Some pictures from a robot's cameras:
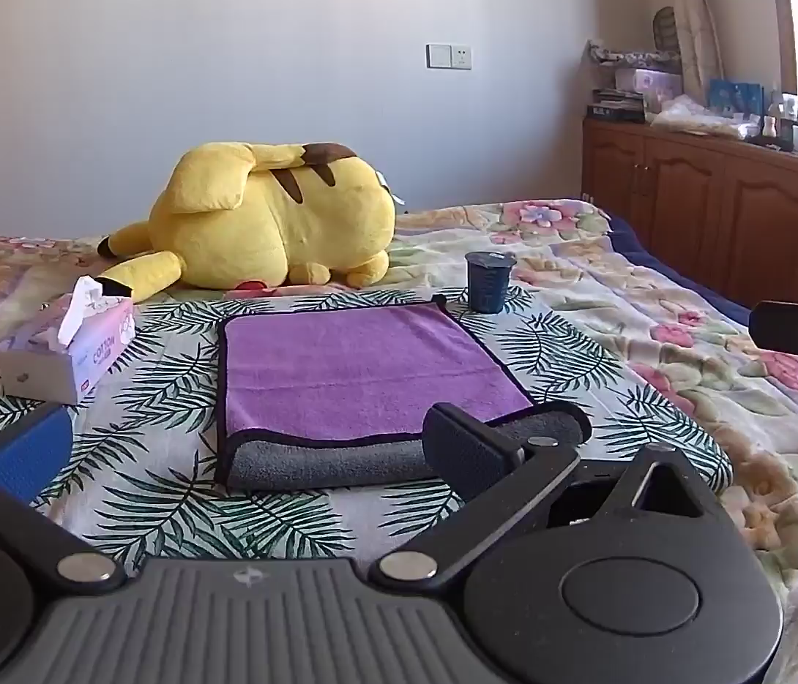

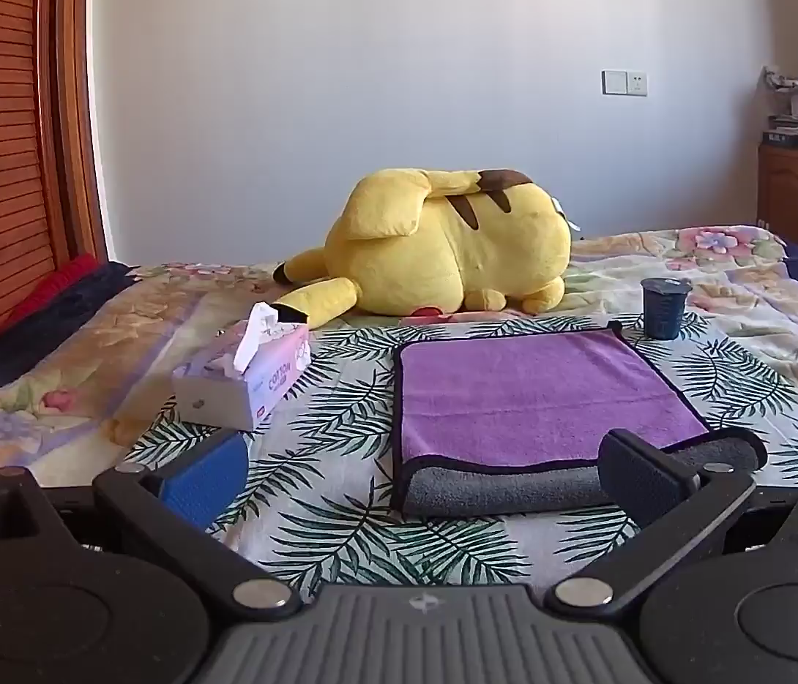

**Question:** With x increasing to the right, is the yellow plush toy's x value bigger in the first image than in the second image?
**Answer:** no

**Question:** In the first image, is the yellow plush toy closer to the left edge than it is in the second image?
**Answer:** yes

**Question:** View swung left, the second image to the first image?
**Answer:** no

